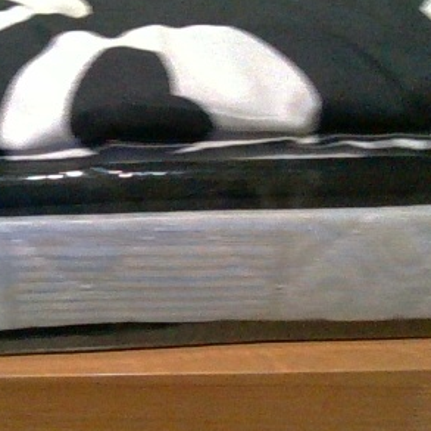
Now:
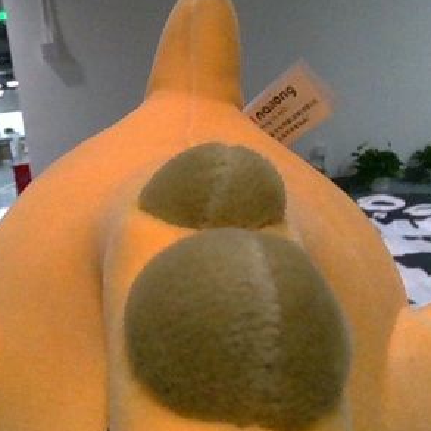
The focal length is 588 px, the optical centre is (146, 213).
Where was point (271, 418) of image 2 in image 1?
moved
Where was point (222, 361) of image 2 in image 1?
moved
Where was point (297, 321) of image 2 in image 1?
moved
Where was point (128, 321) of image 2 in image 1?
moved
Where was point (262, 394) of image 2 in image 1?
moved
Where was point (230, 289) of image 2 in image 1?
moved
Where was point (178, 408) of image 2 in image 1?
moved
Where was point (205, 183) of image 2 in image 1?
moved
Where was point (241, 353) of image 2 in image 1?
moved
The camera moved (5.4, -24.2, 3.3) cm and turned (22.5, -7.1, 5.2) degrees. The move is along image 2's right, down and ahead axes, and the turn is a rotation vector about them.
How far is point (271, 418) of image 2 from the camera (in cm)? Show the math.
Match in image 1: it moved, so can't triangulate
Depth ≈ 6.1 cm
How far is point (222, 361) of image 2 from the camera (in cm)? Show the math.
Match in image 1: it moved, so can't triangulate
Depth ≈ 6.2 cm
